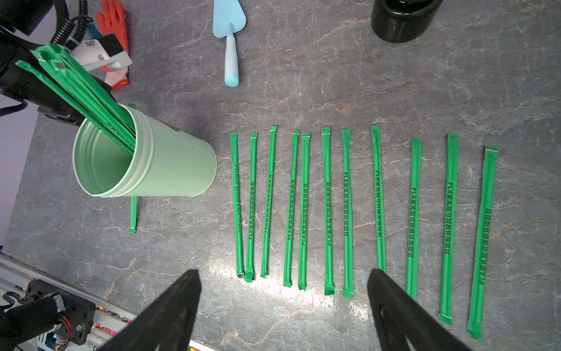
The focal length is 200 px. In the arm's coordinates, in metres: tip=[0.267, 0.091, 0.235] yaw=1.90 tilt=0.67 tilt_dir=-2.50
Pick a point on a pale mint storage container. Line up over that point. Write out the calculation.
Pale mint storage container: at (170, 164)
Spot straight below the gripper: (316, 230)
Offset right in the picture ≈ -0.196 m
Offset up in the picture ≈ 0.086 m
Picture right, in the arm's axes = (cos(yaw), sin(yaw)) = (cos(1.90), sin(1.90)) = (-0.323, 0.946)
Picture up, in the arm's axes = (-sin(yaw), cos(yaw)) = (-0.946, -0.323)
Move = offset right × picture right + offset up × picture up = -0.196 × (-0.323, 0.946) + 0.086 × (-0.946, -0.323) = (-0.018, -0.213) m
Target = tip + move = (0.267, 0.091) + (-0.018, -0.213) = (0.249, -0.122) m
Distance to move = √((-0.018)² + (-0.213)²) = 0.214 m
Lined up to begin with (within 0.02 m)? 0.214 ≥ 0.02, so no
